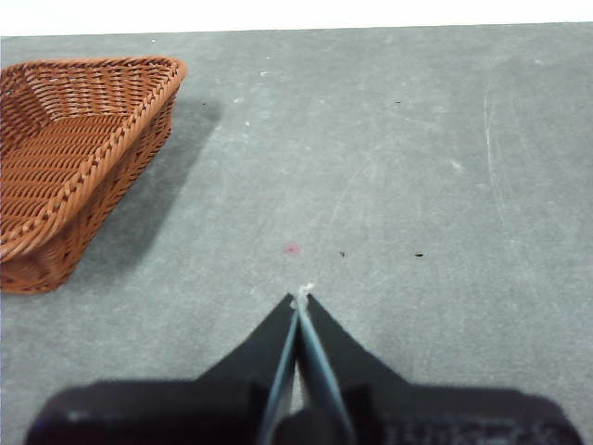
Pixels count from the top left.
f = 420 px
**Question:** What's the z-distance of the point at (x=287, y=413) from the camera (centimetres)? A rough figure will do.
**Answer:** Roughly 11 cm.

**Question:** Between the point at (x=221, y=336) and the point at (x=442, y=156), which is at greater depth?
**Answer:** The point at (x=442, y=156).

**Question:** I'm wondering how far the point at (x=461, y=132) is from the point at (x=532, y=93). I need it in centimetres. A rough figure will do.
**Answer:** Roughly 12 cm.

